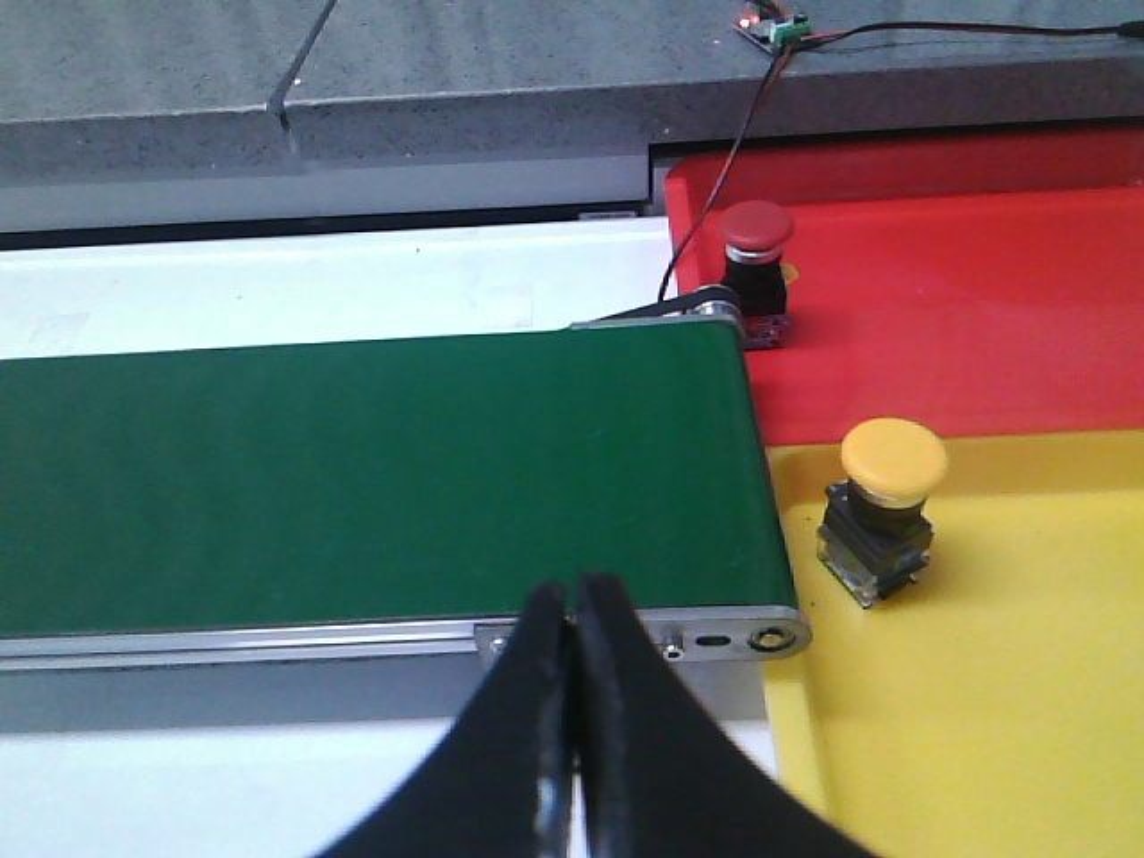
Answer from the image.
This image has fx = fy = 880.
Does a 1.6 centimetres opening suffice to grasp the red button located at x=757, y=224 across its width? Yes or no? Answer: no
